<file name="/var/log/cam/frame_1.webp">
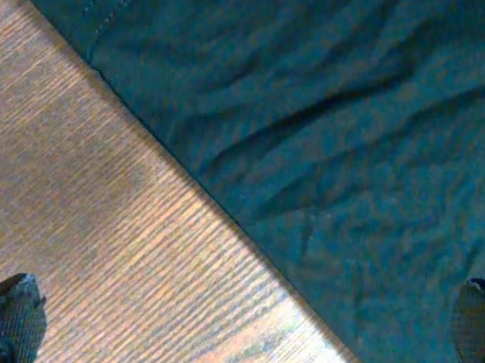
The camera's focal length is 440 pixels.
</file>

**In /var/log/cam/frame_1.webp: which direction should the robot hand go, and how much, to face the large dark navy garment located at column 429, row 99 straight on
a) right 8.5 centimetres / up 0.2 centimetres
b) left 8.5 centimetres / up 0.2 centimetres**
a

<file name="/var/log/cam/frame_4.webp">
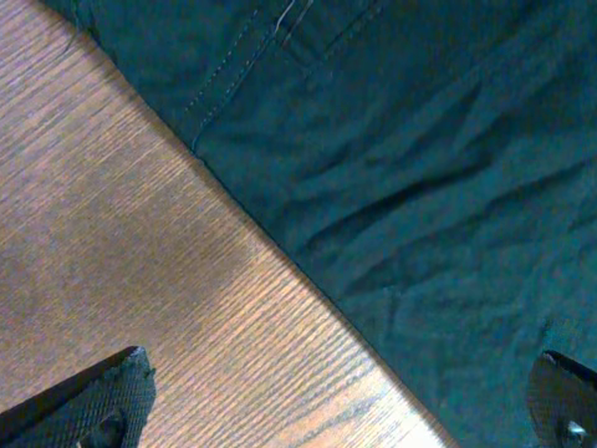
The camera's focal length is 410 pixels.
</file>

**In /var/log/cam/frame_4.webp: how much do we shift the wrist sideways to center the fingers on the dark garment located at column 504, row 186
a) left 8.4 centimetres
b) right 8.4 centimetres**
b

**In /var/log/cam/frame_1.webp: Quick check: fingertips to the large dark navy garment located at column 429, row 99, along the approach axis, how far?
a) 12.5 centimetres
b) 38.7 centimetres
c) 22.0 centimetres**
a

